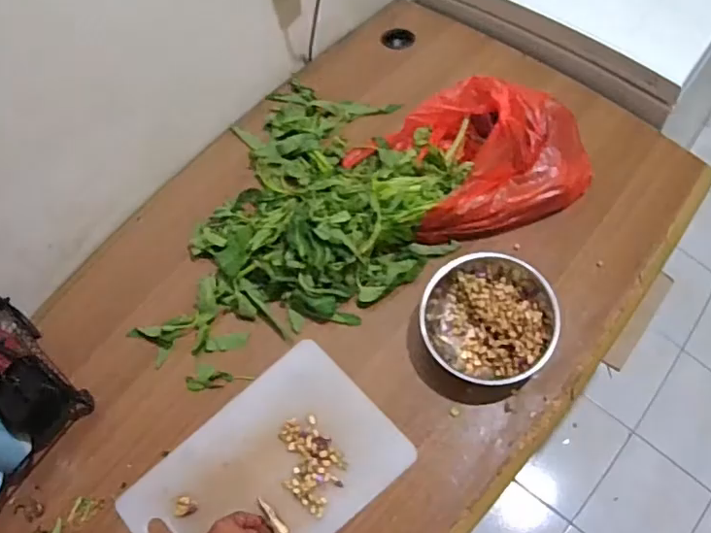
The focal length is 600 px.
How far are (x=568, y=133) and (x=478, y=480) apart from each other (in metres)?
0.55

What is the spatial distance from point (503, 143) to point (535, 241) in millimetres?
160

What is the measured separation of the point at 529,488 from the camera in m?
1.36

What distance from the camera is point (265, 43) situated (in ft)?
3.29

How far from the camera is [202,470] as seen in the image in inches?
29.45

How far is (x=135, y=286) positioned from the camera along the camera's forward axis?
893 mm

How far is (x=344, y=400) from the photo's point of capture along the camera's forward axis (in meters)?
0.78

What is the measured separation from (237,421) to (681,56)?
0.99 metres

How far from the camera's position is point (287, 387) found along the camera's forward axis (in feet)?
2.61

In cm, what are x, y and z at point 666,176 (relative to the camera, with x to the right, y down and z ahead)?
(52.5, -16.3, 90.9)

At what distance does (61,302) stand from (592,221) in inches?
33.85

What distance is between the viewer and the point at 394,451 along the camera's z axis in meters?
0.74

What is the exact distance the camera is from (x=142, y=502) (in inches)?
29.03

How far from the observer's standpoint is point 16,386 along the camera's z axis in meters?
0.72

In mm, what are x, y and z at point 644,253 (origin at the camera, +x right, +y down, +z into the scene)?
(446, -28, 850)

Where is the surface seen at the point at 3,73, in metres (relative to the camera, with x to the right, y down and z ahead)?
(-0.489, -0.285, 0.703)
